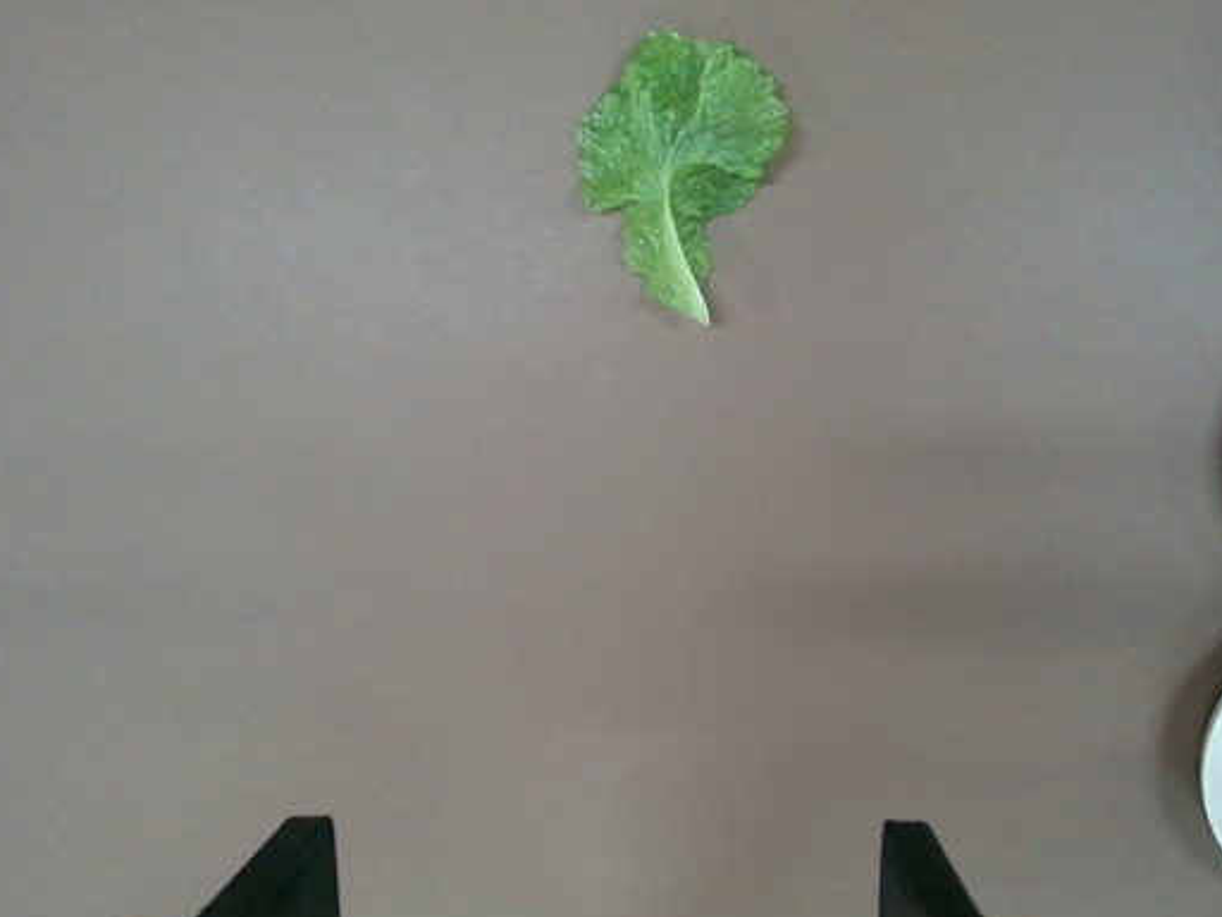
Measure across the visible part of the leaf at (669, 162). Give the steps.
Physical size ≈ 13.9 cm
Opposite edges: (627, 264), (719, 43)
Apparent size = √((719 − 627)² + (264 − 43)²) = 239 px
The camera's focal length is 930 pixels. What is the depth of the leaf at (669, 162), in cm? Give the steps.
Depth = focal length × physical size / apparent size = 930 × 13.9 / 239 = 54.1 cm
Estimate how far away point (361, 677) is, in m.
0.65
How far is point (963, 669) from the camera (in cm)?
63.4
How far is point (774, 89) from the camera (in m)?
0.56
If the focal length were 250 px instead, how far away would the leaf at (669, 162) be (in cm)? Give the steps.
Depth = focal length × physical size / apparent size = 250 × 13.9 / 239 = 14.5 cm
